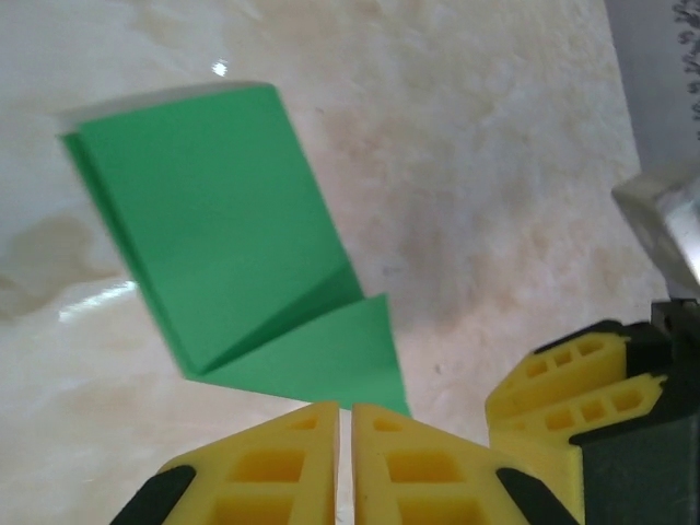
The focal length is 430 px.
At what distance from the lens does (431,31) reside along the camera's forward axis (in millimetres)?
284

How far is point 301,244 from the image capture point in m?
0.209

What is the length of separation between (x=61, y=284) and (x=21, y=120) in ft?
0.187

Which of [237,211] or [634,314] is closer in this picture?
[237,211]

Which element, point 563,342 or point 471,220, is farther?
point 471,220

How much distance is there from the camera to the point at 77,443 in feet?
0.487

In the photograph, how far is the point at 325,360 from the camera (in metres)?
0.214

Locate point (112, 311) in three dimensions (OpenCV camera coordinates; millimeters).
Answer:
(-85, 17, 158)

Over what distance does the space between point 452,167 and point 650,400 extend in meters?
0.190

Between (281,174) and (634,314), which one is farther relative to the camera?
(634,314)

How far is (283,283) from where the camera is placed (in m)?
0.202

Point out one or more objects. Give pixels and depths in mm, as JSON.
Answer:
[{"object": "paper", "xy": [241, 241], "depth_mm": 190}]

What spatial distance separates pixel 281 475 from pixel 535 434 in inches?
4.00

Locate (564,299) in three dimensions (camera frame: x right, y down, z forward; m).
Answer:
(0.193, 0.029, 0.372)

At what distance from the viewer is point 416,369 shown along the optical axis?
25.2 cm

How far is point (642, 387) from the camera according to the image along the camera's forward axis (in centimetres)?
13.5

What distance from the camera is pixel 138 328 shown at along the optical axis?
0.163 meters

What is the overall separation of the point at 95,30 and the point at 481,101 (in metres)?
0.251
